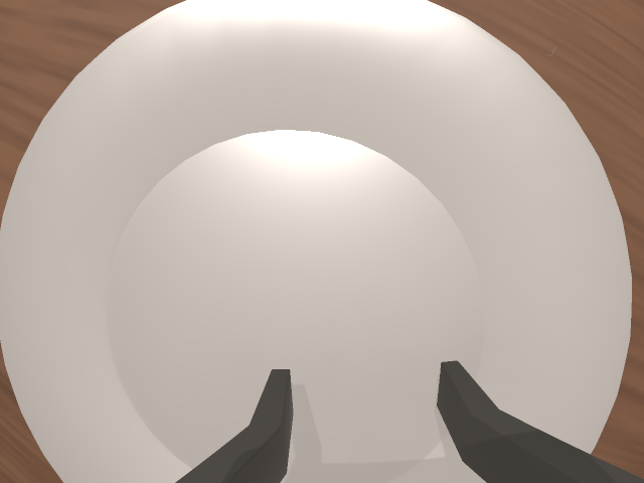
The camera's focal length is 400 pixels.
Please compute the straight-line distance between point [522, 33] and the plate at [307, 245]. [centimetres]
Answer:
10.1
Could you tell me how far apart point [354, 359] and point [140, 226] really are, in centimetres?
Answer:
7.8
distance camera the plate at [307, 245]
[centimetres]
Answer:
11.2
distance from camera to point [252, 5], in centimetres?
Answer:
10.1
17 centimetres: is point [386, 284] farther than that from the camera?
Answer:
no
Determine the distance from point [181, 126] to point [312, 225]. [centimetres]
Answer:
5.0
